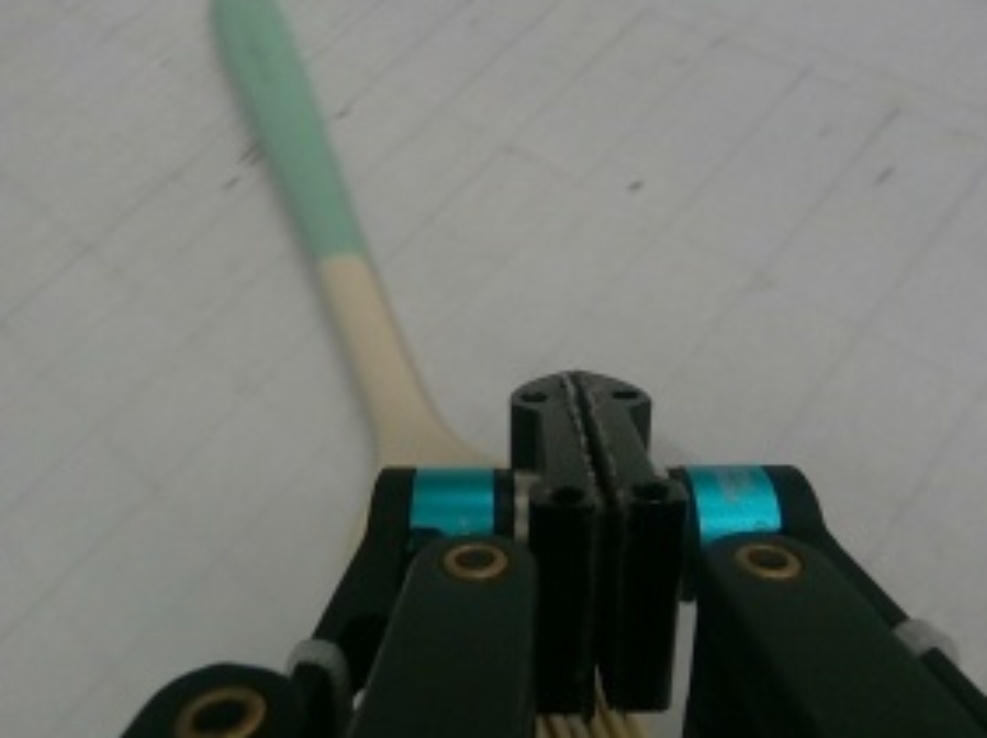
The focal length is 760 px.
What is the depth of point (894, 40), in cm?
15.2
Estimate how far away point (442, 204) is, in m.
0.151
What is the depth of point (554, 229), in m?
0.144
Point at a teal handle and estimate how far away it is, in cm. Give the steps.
Pixel: (264, 64)
Edges: (258, 137), (316, 114)
Span in the image = √((316 − 258)² + (137 − 114)²) = 62 px
Physical span ≈ 1.4 cm
Depth = focal length × physical span ÷ span in the image = 760 × 1.4 ÷ 62 = 17.2 cm
